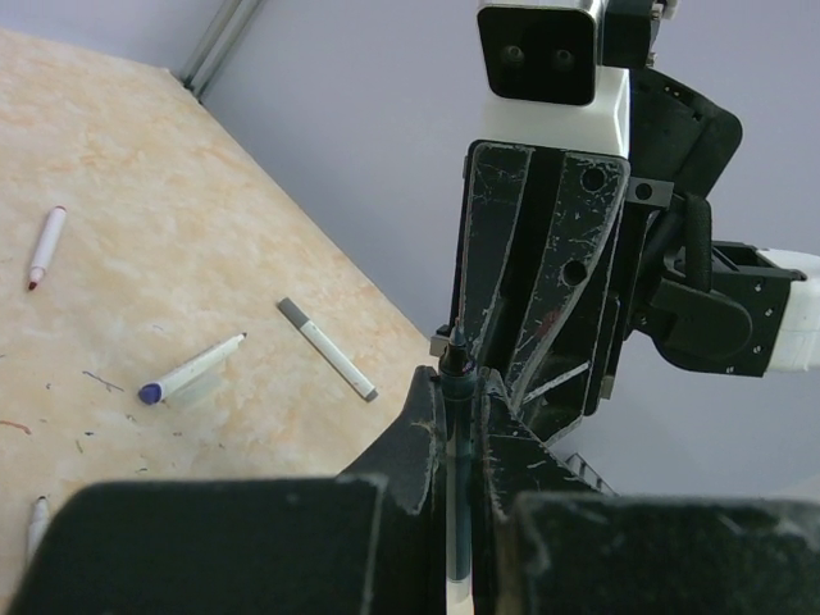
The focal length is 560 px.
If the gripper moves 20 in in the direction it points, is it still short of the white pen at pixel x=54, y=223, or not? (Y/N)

N.

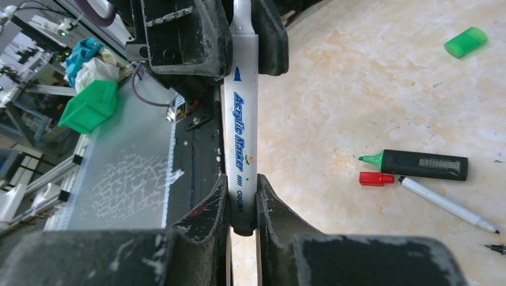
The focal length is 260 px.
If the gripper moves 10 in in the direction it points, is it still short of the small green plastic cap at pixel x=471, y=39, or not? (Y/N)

N.

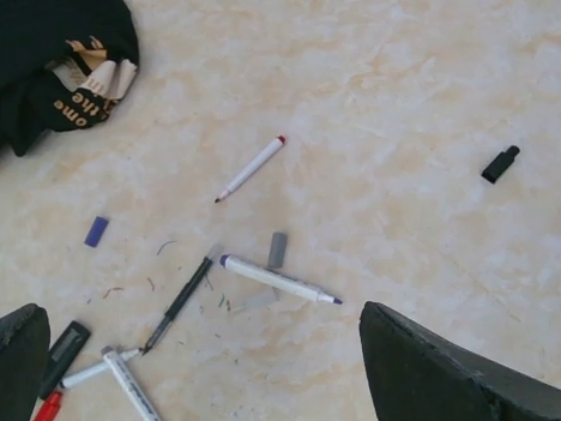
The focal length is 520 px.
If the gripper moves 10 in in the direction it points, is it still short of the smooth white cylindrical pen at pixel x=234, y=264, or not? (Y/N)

N.

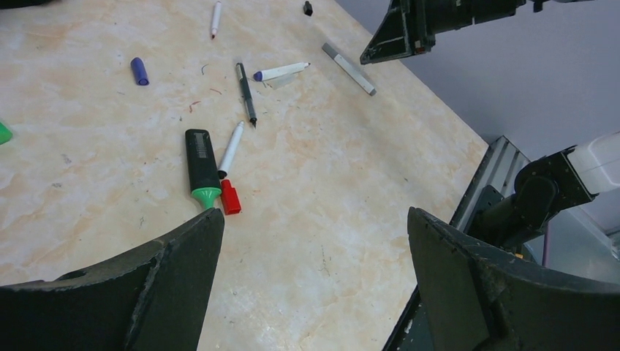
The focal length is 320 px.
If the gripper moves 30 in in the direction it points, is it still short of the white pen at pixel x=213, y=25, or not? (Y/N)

N.

